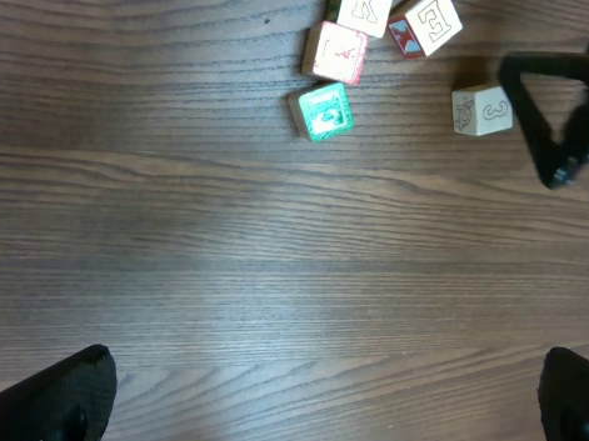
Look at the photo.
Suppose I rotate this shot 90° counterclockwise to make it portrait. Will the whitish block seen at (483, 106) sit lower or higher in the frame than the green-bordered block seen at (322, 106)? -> Higher.
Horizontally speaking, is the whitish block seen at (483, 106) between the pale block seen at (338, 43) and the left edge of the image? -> No.
